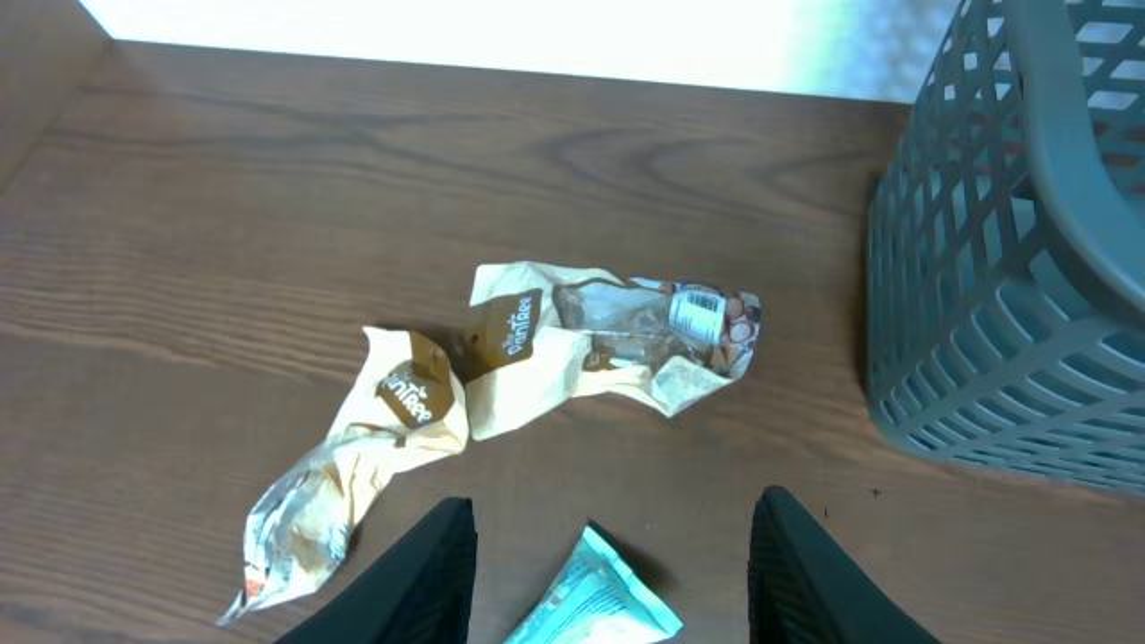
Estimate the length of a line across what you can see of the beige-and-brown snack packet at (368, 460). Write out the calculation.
Real size ≈ 18.4 cm
Opposite edges: (280, 601), (439, 348)
Size in the image = √((439 − 280)² + (601 − 348)²) = 299 px
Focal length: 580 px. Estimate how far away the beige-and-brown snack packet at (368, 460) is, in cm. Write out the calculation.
Distance = focal length × real size ÷ size in the image = 580 × 18.4 ÷ 299 = 35.7 cm
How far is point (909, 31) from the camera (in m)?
0.483
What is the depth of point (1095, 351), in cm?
19.4
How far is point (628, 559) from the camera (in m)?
0.388
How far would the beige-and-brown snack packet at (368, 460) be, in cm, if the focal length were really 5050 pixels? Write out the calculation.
Distance = focal length × real size ÷ size in the image = 5050 × 18.4 ÷ 299 = 310.8 cm
